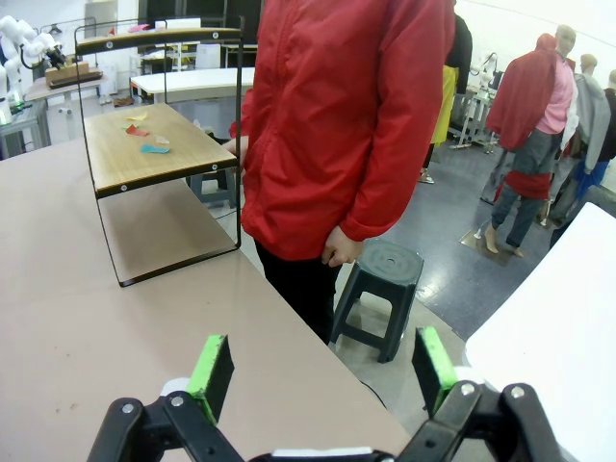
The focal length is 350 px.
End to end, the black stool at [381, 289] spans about 42.9 centimeters.
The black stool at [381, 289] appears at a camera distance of 126.4 centimeters.
